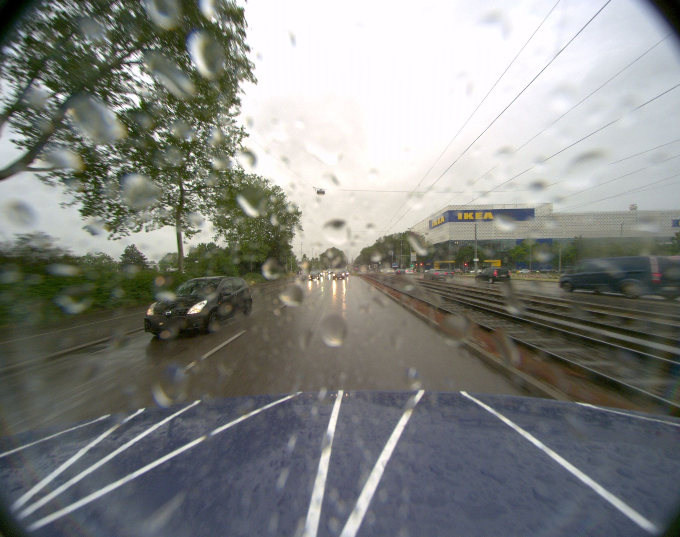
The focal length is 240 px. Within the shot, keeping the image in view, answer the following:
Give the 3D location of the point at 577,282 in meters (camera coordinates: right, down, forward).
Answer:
(14.14, 0.68, 14.32)

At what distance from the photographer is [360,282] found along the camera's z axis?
24297 mm

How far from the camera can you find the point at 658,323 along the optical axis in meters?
6.93

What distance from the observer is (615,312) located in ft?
27.3

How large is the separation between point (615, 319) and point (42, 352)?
1505cm

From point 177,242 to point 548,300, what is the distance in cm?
2195

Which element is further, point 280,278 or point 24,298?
point 280,278

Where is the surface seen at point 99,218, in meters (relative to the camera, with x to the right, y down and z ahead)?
(-11.95, -2.63, 11.81)

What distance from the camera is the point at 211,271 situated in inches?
810

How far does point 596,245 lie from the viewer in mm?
28934

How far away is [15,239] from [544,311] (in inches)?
767

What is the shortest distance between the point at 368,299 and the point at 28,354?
419 inches

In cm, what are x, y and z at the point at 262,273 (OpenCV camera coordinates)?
(-1148, 27, 3470)

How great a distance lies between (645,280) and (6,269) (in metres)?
25.5

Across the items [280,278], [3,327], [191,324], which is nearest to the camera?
[191,324]

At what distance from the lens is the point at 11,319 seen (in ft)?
23.4

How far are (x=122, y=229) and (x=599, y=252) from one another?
4783cm

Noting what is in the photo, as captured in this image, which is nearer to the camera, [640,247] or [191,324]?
[191,324]

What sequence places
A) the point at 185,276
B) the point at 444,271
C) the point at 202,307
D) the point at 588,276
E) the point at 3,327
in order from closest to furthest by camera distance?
the point at 202,307
the point at 3,327
the point at 588,276
the point at 185,276
the point at 444,271

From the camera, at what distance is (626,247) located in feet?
94.1

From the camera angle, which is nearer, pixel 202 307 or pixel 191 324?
pixel 191 324

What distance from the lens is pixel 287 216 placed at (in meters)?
34.5

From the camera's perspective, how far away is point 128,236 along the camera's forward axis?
16.3 metres
